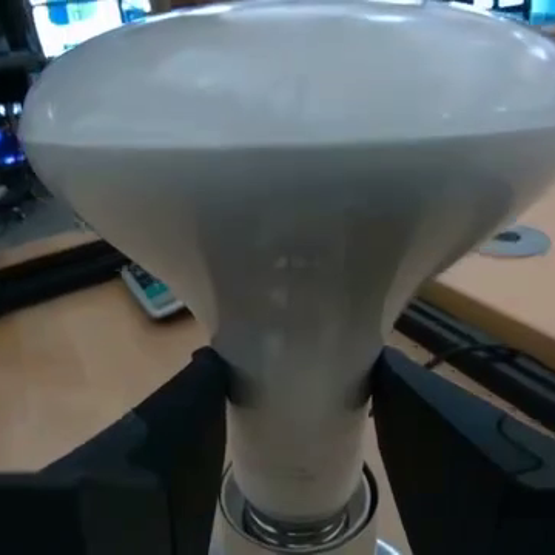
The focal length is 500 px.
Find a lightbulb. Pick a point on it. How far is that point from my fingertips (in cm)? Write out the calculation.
Where the fingertips would meet: pixel (299, 364), depth ≈ 10.9 cm
Lightbulb: pixel (295, 145), depth ≈ 6.0 cm
Ahead = object depth - fingertip depth = 6.0 - 10.9 = -4.9 cm
Right of the fingertips ≈ -0.5 cm
Down from the fingertips ≈ -3.4 cm
Straight-line distance = √(ahead² + right² + down²) = √((-4.9)² + (-0.5)² + (-3.4)²) = 6.0 cm
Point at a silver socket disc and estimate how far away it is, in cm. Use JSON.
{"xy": [520, 241], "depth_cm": 46.6}
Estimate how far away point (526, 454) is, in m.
0.062
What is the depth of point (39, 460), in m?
0.303
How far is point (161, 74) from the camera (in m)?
0.063
